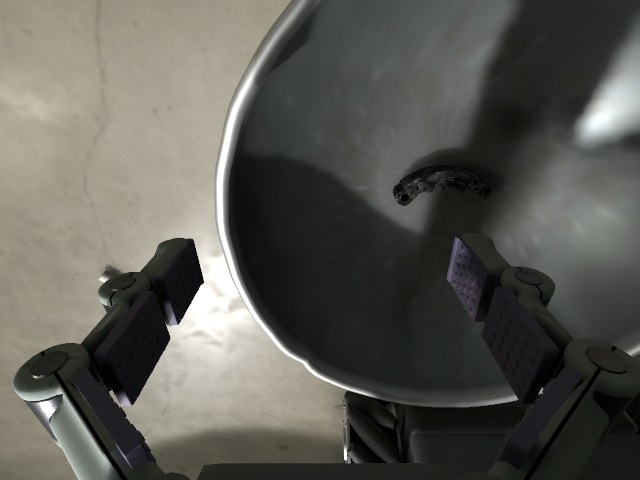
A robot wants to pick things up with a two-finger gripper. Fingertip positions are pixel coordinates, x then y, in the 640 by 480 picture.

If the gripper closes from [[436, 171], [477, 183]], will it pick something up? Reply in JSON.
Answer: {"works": false, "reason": "too_narrow"}

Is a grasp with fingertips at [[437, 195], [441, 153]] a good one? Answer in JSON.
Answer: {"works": true}

